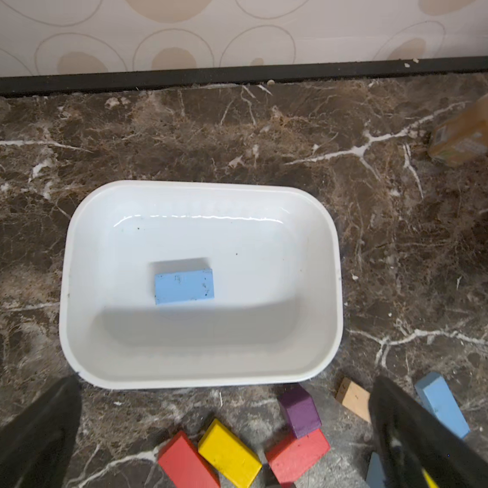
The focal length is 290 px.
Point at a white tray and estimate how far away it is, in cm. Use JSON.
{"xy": [264, 334], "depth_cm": 31.3}
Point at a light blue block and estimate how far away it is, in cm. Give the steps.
Position in the image: (183, 286)
Edge pixels: (155, 289), (212, 283)
Span in the image = √((212 − 155)² + (289 − 283)²) = 57 px
Real span ≈ 5.8 cm
Depth = focal length × real span / span in the image = 290 × 5.8 / 57 = 29.5 cm
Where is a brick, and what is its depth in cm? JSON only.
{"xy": [295, 454], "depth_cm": 28.6}
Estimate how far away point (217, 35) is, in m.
0.34
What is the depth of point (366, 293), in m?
0.34
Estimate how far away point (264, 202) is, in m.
0.30
